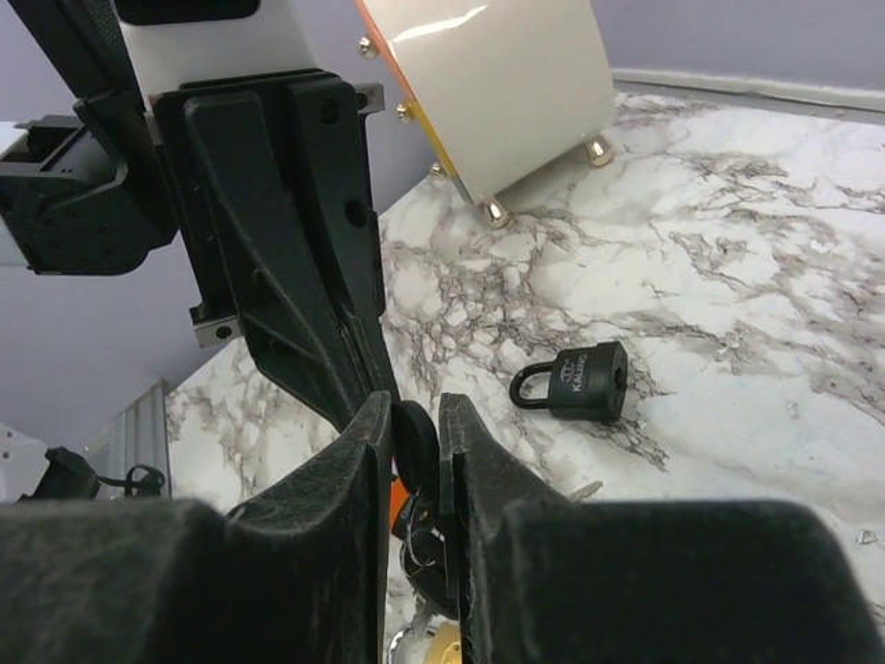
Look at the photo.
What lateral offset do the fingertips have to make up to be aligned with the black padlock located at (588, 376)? 10.9 centimeters to the right
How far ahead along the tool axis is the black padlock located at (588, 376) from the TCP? approximately 13.6 centimeters
